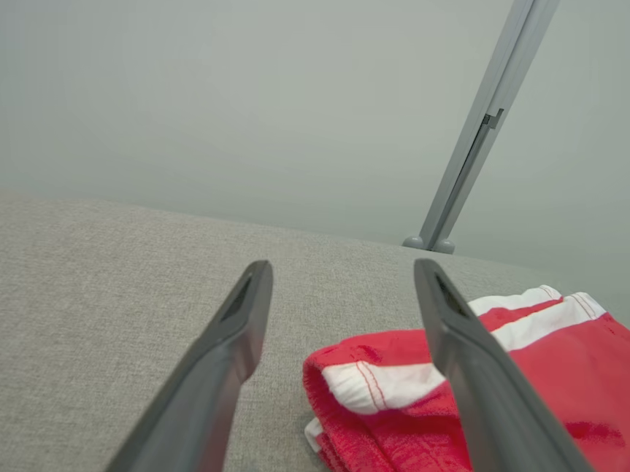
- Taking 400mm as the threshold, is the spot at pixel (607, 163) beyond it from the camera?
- yes
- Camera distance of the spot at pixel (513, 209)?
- around 673mm
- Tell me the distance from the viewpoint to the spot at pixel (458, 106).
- around 570mm
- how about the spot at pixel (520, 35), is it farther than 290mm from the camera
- yes
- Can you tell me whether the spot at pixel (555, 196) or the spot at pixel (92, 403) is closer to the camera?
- the spot at pixel (92, 403)
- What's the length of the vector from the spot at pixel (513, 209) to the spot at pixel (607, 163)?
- around 193mm
